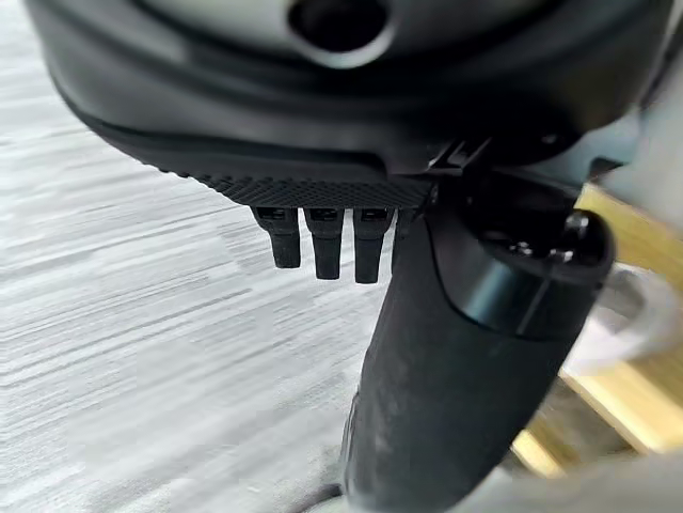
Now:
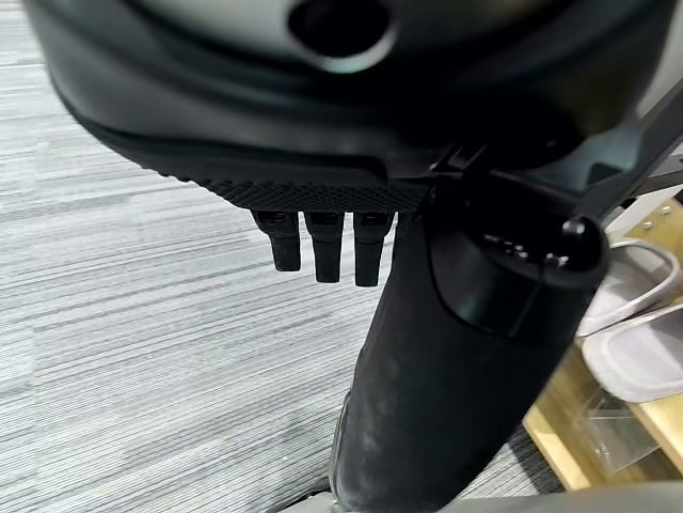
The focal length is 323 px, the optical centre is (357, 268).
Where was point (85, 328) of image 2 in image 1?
[48, 381]
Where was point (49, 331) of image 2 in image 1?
[12, 390]
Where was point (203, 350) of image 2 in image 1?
[166, 386]
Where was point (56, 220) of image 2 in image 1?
[19, 284]
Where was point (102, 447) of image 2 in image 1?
[67, 496]
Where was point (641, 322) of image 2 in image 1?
hidden
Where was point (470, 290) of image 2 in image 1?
on the gripper
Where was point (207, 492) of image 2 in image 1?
out of view
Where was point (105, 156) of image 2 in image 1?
[67, 219]
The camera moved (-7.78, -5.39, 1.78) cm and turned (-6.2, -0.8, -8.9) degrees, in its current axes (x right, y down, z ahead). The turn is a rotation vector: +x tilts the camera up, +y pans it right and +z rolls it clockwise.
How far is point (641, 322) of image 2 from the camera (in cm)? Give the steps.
Same point in image 1: hidden, so can't triangulate
Depth by eye ≈ 38.8 cm
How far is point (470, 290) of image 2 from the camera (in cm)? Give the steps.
Same point in image 1: it moves with the camera, so can't triangulate
Depth by eye ≈ 5.4 cm
